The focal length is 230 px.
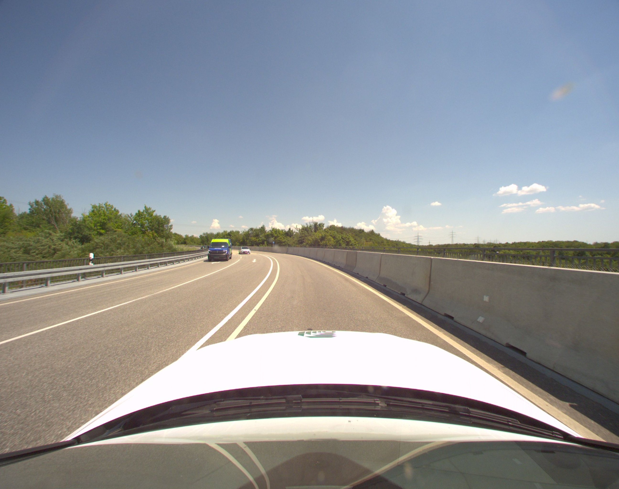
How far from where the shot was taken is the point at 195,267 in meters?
18.0

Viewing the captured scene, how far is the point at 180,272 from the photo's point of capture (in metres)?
14.8

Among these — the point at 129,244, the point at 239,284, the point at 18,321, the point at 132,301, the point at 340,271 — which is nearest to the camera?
the point at 18,321

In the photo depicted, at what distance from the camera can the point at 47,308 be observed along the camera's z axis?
609 centimetres

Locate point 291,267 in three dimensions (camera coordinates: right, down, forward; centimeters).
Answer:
(-158, 170, 1627)

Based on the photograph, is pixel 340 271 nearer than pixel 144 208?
Yes

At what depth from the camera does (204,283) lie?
9.89m

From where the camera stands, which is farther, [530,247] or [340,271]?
[340,271]

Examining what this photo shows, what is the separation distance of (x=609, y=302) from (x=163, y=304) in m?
8.14

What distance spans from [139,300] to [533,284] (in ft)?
29.0

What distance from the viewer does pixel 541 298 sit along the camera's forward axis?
290cm

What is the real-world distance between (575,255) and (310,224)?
52.7 m

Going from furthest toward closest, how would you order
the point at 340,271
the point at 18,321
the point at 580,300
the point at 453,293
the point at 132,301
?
the point at 340,271, the point at 132,301, the point at 18,321, the point at 453,293, the point at 580,300

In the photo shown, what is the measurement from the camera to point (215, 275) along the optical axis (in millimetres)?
12687

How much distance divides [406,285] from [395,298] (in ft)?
1.83

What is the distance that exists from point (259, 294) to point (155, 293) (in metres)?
3.80

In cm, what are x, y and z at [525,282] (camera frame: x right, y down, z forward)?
(288, 52, 315)

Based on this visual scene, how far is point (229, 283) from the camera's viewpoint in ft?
31.9

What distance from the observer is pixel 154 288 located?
8.79m

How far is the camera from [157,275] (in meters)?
13.4

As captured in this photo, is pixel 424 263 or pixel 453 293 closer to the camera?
pixel 453 293

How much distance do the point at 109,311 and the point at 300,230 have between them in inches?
1966

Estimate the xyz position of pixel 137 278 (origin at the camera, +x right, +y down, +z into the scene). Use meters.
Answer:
(-9.28, 1.82, 12.19)
